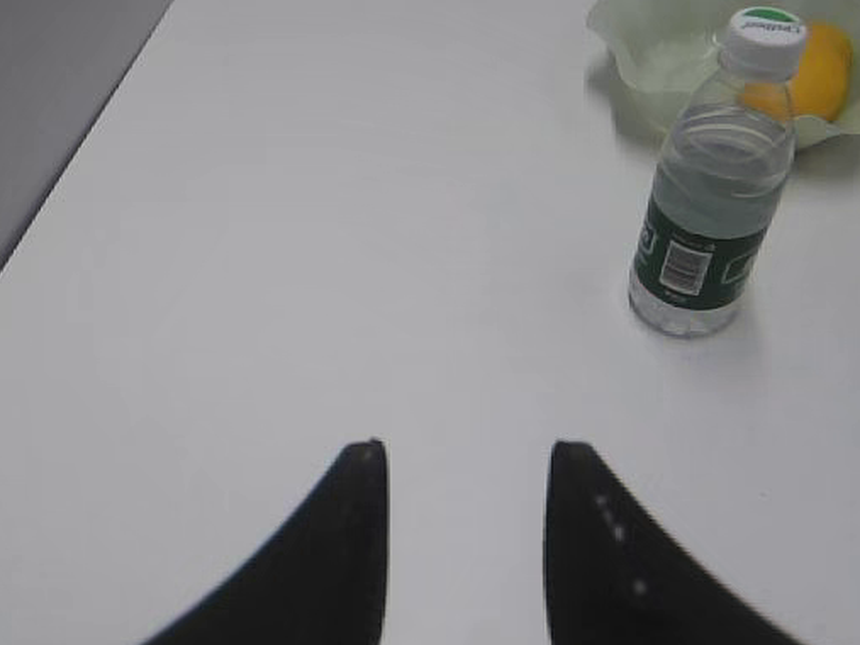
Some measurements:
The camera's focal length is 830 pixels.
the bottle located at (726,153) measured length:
17.1 centimeters
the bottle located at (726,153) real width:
5.6 centimeters
